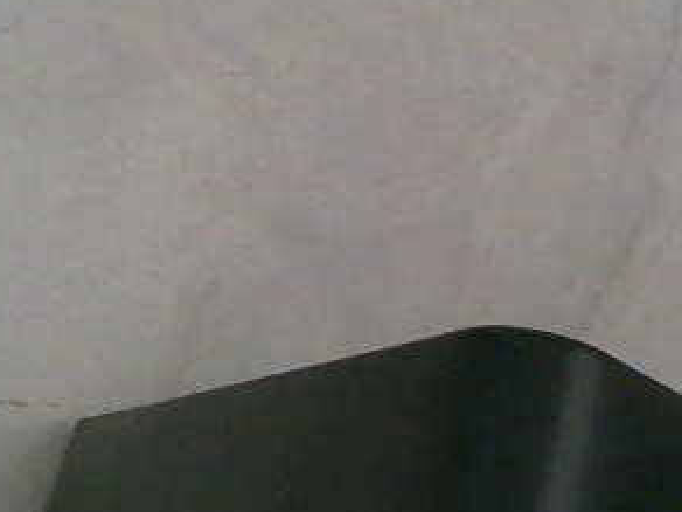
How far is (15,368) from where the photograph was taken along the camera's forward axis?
0.239 meters

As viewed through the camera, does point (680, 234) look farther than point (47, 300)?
Yes

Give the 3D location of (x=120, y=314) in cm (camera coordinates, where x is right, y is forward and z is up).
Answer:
(-6.2, 25.7, -1.6)

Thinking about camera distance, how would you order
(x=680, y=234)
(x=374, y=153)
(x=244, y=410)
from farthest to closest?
1. (x=680, y=234)
2. (x=374, y=153)
3. (x=244, y=410)

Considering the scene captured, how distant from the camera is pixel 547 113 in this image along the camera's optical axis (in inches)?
14.45

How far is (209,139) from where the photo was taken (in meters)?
0.283

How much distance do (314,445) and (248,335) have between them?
5.81 inches

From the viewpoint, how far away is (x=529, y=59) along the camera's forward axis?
0.367 metres

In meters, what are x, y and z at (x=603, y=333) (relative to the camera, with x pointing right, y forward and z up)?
(0.103, 0.360, -0.030)

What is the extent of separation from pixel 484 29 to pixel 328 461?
0.264 m

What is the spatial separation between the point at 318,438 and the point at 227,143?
0.169 m

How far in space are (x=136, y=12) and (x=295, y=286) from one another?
9.6cm

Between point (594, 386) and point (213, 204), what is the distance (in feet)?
0.609

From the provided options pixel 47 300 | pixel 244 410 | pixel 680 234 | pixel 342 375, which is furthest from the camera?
pixel 680 234

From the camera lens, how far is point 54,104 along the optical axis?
0.847 ft

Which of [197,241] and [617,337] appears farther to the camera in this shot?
[617,337]

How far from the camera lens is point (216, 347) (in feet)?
0.889

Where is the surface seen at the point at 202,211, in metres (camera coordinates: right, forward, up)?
(-0.042, 0.277, 0.013)

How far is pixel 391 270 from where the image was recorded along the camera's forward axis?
311mm

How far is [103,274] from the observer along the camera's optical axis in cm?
25.7

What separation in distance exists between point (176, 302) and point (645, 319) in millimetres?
205

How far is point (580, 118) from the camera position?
1.238 feet

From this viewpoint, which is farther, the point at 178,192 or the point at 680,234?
the point at 680,234
